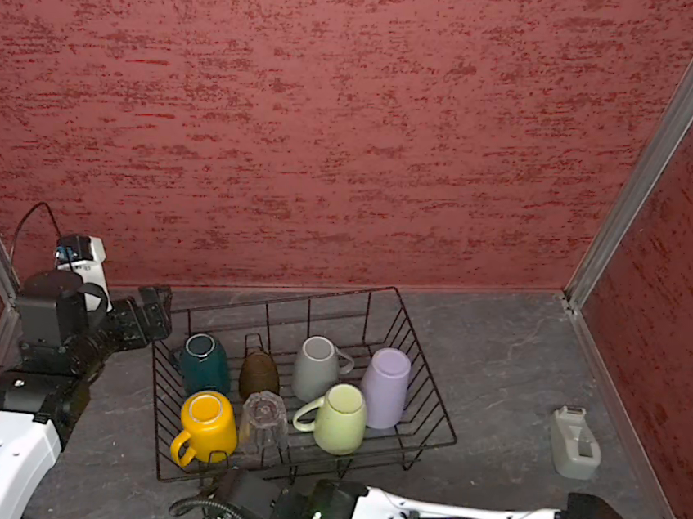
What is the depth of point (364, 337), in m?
1.155
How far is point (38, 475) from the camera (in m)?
0.532
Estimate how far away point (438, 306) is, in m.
1.222
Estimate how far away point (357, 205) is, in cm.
110.4
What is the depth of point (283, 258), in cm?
121.1
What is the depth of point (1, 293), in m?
1.246
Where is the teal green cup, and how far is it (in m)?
(203, 362), 0.951 m
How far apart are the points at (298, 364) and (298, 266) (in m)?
0.307
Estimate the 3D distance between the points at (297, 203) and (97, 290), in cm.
58.3
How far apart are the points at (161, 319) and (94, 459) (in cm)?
39.1
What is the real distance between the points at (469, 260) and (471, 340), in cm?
17.0
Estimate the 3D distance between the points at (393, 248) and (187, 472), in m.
0.606
